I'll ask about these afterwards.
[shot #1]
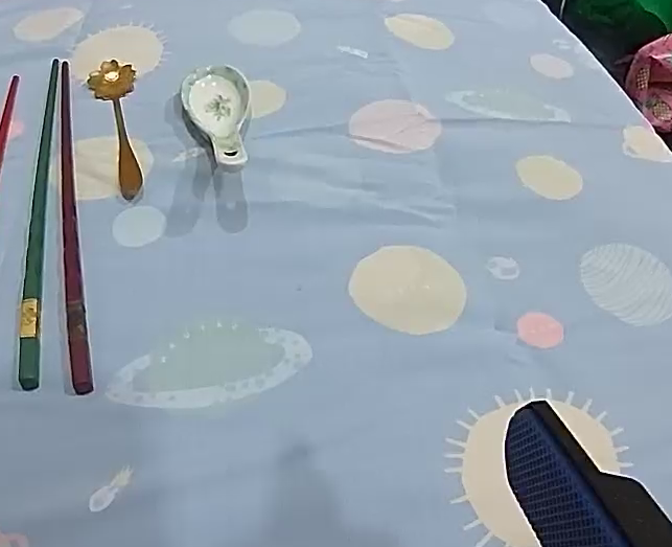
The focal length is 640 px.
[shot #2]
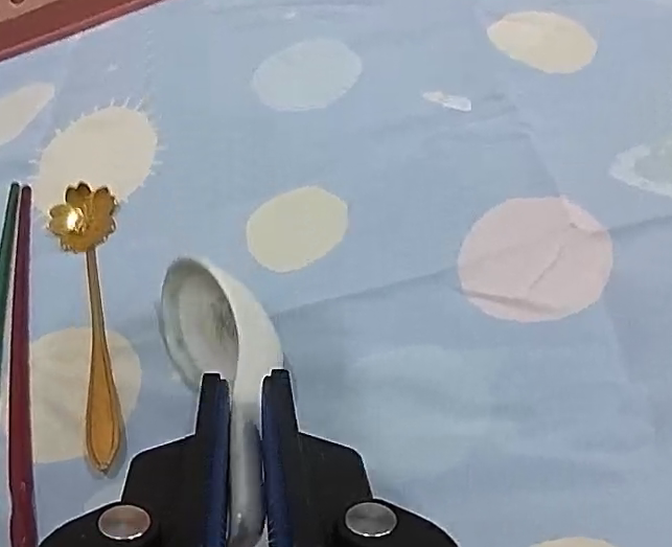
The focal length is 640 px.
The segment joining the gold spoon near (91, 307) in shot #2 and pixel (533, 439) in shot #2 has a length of 15.0 centimetres.
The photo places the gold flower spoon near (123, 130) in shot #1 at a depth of 32.4 centimetres.
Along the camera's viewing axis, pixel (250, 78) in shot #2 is 27.2 centimetres out.
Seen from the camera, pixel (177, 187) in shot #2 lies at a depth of 24.0 centimetres.
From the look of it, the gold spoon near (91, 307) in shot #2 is 21.3 centimetres from the camera.
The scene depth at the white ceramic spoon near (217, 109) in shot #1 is 33.7 centimetres.
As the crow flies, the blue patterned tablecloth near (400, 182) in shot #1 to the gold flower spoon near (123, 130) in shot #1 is 14.7 centimetres.
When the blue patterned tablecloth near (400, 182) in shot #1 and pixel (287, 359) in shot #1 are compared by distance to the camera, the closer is pixel (287, 359) in shot #1.
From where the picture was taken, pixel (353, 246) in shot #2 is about 20.8 centimetres away.
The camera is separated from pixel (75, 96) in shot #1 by 34.5 centimetres.
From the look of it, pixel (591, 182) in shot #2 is 20.5 centimetres from the camera.
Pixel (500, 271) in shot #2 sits 19.1 centimetres from the camera.
